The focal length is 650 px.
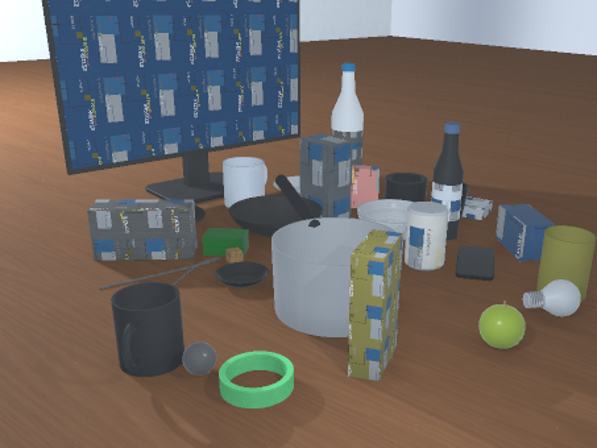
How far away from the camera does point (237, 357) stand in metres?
0.854

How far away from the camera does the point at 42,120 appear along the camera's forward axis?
2.351 metres

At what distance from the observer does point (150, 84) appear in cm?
146.6

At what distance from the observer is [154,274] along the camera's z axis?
1.148 meters

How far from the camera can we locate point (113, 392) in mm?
831

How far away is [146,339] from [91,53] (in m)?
0.750

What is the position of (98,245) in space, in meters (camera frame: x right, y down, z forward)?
(-0.351, 0.040, 1.206)

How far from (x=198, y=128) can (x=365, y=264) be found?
88.1 cm

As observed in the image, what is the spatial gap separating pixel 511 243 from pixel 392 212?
10.51 inches

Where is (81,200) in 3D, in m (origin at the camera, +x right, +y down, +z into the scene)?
(-0.483, -0.050, 1.536)

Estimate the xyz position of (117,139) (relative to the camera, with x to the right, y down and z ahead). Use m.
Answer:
(-0.379, -0.179, 1.453)

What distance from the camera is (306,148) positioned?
4.565 feet

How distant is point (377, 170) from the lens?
1451 millimetres

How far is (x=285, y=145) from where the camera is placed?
2047 millimetres

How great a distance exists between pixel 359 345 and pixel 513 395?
206mm

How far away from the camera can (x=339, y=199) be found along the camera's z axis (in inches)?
54.81
